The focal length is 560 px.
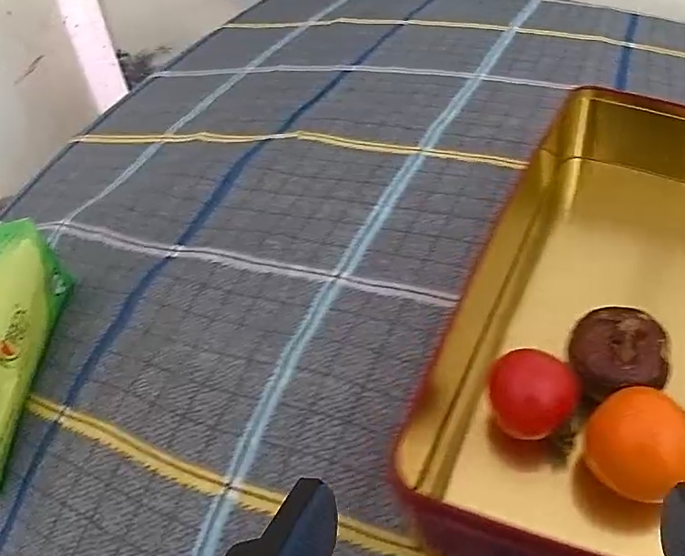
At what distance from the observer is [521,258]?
24.3 centimetres

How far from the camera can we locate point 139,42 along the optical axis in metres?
0.89

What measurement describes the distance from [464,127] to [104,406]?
259 mm

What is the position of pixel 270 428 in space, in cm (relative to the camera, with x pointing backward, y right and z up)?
(-21.3, -3.0, -5.7)

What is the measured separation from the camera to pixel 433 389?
165 millimetres

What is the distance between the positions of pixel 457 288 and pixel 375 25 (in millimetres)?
352

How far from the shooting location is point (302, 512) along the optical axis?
9.6 centimetres

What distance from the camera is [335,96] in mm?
399

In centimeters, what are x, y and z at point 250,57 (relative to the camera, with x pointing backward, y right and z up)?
(-48.9, -9.4, 20.2)

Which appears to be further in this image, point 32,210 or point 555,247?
point 32,210

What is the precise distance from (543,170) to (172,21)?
807mm

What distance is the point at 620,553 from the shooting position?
0.491 ft

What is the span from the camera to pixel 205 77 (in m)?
0.48

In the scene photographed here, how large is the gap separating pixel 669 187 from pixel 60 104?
3.370 ft

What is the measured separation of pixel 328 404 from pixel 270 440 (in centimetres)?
2.7

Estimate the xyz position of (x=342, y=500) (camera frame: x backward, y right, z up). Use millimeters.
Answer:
(-186, -2, -77)

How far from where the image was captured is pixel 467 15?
48.8cm

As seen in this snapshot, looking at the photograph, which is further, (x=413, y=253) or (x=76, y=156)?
(x=76, y=156)

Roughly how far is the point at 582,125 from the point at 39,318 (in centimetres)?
30.4

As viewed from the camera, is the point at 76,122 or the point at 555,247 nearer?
the point at 555,247

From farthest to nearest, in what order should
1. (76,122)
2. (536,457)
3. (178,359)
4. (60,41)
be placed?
1. (76,122)
2. (60,41)
3. (178,359)
4. (536,457)

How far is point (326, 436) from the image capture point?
0.669ft

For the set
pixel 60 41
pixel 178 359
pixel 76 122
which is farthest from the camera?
pixel 76 122
